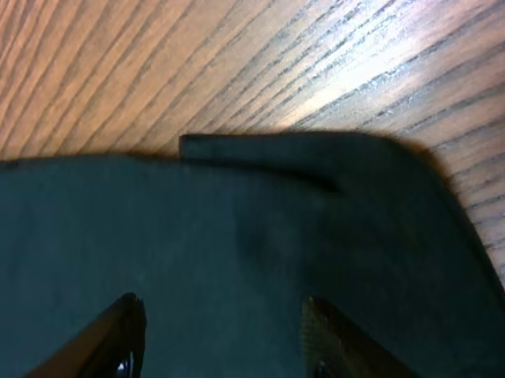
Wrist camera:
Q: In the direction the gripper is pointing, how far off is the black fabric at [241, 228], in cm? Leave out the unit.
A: 5.2
